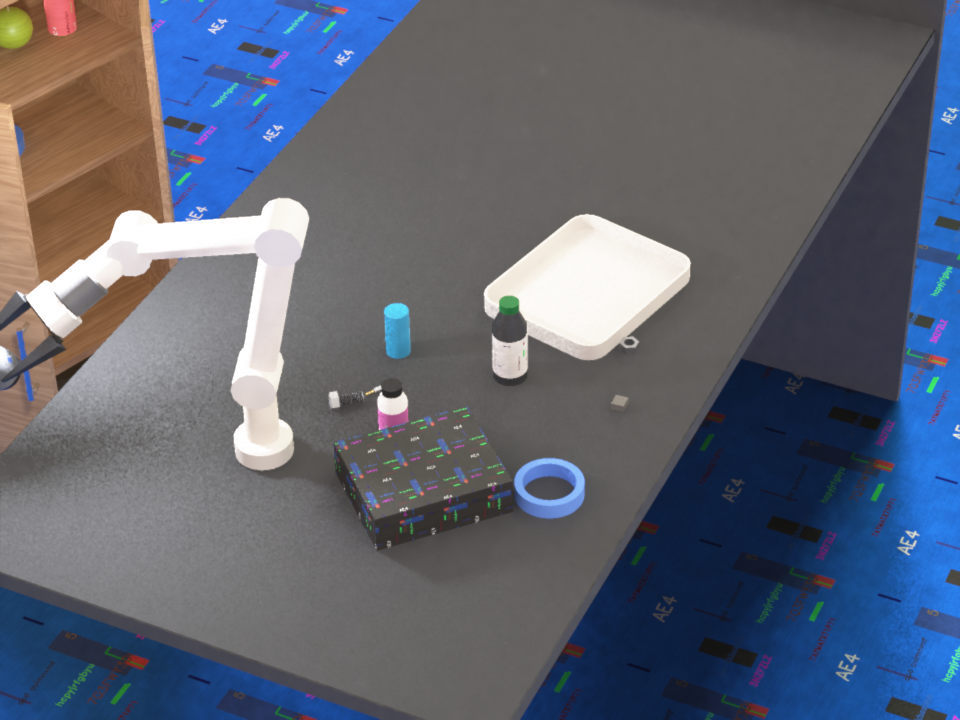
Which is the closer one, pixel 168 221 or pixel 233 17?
pixel 168 221

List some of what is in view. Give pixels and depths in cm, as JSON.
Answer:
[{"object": "bottle", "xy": [392, 404], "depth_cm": 353.5}]

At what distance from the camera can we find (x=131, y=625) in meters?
3.326

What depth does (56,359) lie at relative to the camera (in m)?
4.756

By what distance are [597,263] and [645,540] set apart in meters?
0.920

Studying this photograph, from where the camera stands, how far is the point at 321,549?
341.2cm

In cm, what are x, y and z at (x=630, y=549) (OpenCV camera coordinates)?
(28.1, 35.4, 464.3)

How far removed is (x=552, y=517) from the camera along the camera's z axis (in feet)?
11.322

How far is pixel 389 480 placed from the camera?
134.99 inches

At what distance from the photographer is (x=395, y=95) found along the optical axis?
4.273 metres

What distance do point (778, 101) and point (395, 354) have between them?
929 millimetres

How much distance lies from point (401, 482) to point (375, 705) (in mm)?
360

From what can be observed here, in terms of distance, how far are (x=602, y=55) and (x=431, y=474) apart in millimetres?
1188

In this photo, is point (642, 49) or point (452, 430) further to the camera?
point (642, 49)

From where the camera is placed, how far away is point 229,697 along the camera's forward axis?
14.346 ft

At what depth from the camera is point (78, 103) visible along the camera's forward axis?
470.4 centimetres

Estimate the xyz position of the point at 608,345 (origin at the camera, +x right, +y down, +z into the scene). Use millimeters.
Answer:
(193, -22, 3720)

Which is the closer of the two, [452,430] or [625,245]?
[452,430]
